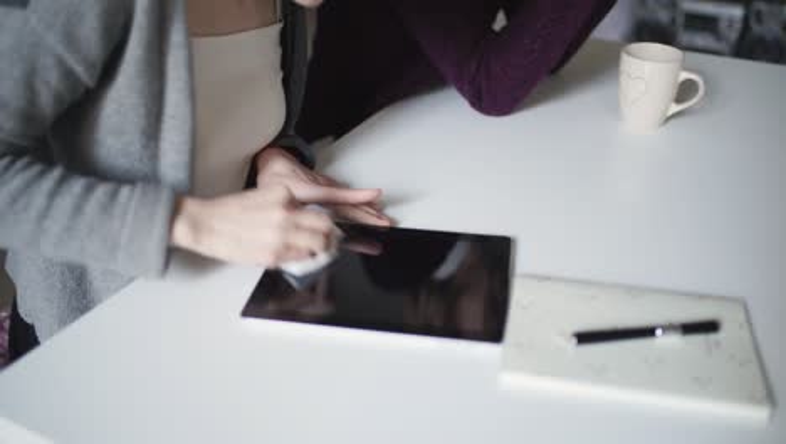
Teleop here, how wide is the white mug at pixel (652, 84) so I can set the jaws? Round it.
4 inches
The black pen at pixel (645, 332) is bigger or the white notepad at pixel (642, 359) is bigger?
the white notepad
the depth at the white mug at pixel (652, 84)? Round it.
53 inches
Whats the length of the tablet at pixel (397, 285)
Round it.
9 inches
